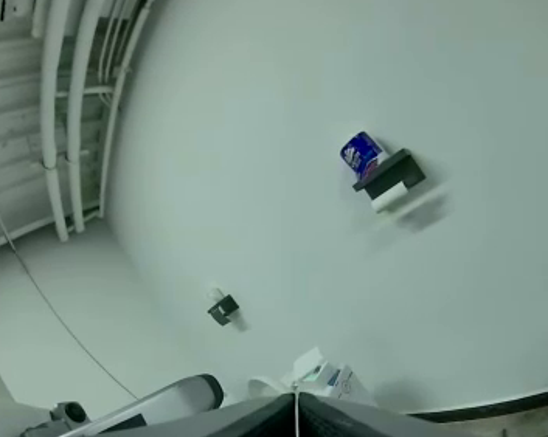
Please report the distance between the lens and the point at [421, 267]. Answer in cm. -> 63.7
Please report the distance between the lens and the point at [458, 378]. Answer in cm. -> 59.1
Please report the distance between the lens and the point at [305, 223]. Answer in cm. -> 86.2
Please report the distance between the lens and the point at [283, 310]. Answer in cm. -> 105.4
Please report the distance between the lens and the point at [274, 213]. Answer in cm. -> 93.5
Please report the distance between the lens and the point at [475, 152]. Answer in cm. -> 48.7
